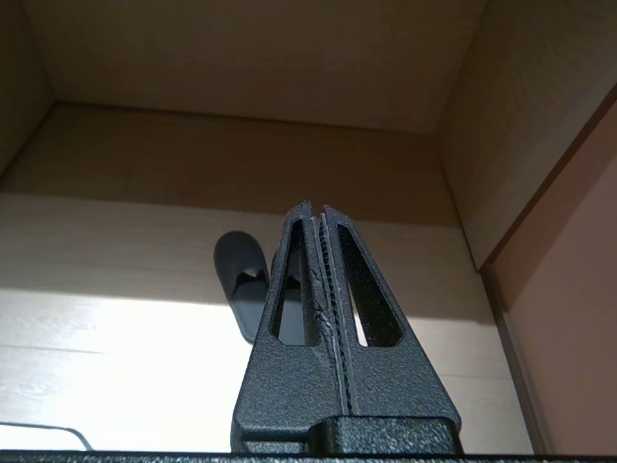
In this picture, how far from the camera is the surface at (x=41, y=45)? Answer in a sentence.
The distance between the lens and the surface at (x=41, y=45) is 107.8 centimetres.
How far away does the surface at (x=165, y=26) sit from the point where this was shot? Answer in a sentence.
The surface at (x=165, y=26) sits 105.2 centimetres from the camera.
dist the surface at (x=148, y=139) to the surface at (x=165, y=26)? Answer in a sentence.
The distance separating the surface at (x=148, y=139) and the surface at (x=165, y=26) is roughly 30.1 centimetres.
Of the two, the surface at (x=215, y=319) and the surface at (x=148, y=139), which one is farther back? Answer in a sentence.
In this photo, of the surface at (x=215, y=319) and the surface at (x=148, y=139), the more distant one is the surface at (x=148, y=139).
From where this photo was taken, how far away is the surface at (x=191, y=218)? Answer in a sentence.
Relative to the camera, the surface at (x=191, y=218) sits at a depth of 98.4 centimetres.
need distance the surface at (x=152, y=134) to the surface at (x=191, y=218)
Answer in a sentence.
The direct distance between the surface at (x=152, y=134) and the surface at (x=191, y=218) works out to 34.5 centimetres.
